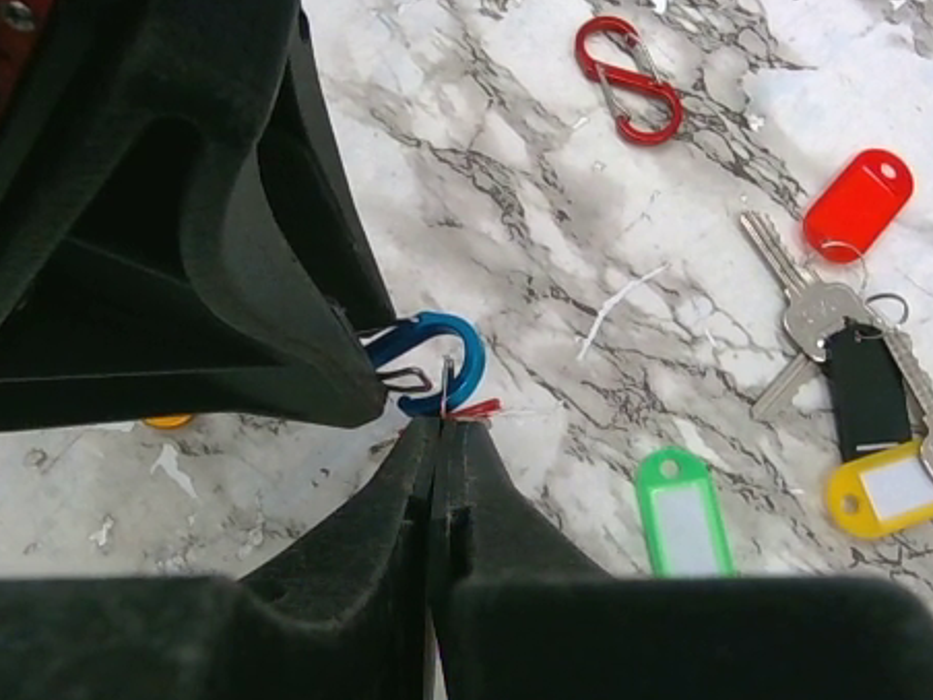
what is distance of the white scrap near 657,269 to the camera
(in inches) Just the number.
10.1
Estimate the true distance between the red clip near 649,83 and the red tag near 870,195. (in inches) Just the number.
3.2
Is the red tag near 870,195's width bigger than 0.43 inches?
Yes
